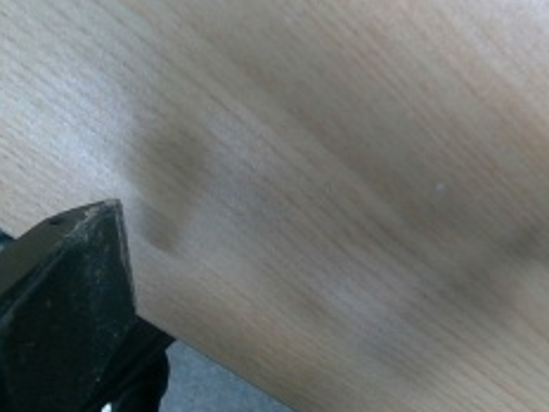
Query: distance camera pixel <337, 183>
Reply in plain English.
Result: Pixel <337, 183> has a depth from the camera of 4.0 in.
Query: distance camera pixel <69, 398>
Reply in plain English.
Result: Pixel <69, 398> has a depth from the camera of 3.0 in.
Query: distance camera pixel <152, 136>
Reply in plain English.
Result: Pixel <152, 136> has a depth from the camera of 4.0 in.
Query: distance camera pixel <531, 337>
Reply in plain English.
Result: Pixel <531, 337> has a depth from the camera of 4.5 in.
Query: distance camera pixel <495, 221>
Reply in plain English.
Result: Pixel <495, 221> has a depth from the camera of 4.0 in.
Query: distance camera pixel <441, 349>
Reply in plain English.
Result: Pixel <441, 349> has a depth from the camera of 4.7 in.
